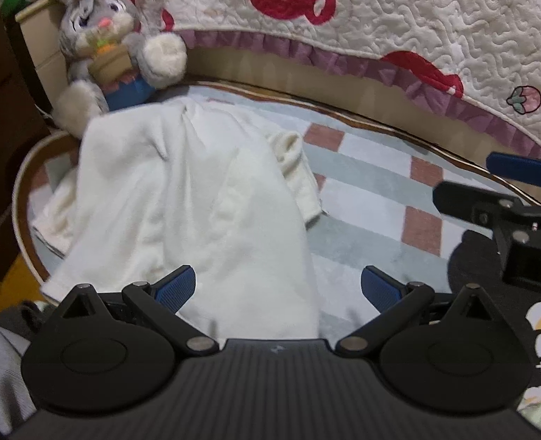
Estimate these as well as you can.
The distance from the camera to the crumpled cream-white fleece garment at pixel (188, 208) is 28 cm.
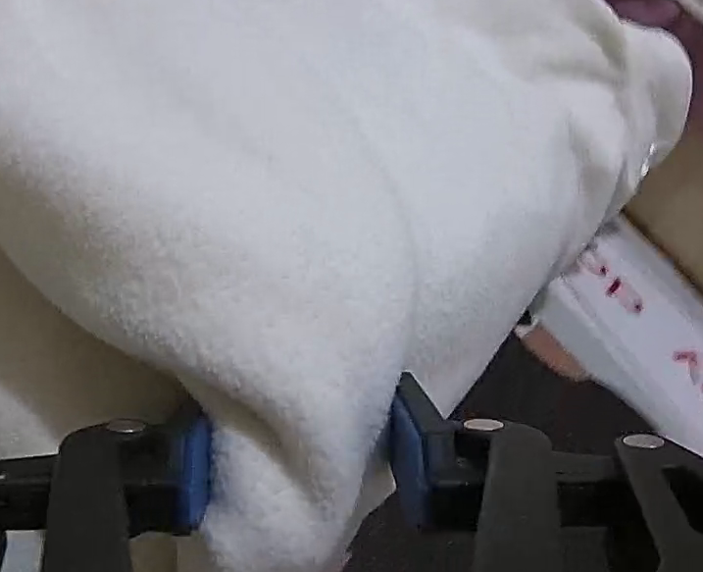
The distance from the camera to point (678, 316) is 42 cm.
